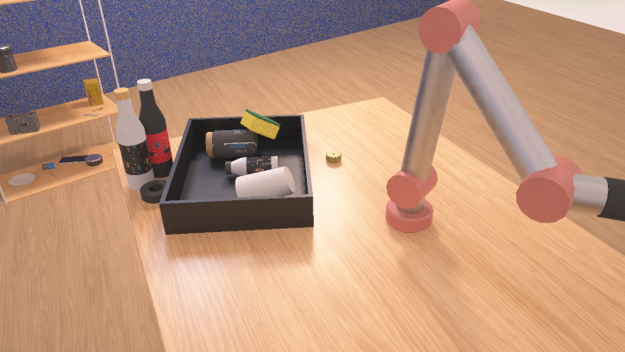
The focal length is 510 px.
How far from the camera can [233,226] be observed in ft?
3.41

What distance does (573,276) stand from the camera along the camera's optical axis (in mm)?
909

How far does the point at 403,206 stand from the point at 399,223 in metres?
0.04

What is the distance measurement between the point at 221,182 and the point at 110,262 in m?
1.12

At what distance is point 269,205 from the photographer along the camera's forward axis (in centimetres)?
101.8

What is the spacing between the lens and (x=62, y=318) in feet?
6.00

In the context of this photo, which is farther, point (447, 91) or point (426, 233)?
point (426, 233)

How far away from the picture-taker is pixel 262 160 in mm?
1201

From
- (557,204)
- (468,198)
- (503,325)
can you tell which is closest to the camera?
(557,204)

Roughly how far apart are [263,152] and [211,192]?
8.54 inches

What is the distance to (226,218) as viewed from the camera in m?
1.03

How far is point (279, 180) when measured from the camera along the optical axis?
103.4cm

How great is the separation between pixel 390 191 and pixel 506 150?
0.29 m

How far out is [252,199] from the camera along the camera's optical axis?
1008 mm

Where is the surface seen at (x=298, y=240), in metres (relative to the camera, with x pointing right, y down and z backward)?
(-0.027, 0.128, -1.015)

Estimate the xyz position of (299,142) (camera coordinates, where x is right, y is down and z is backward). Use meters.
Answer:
(-0.035, -0.089, -1.372)
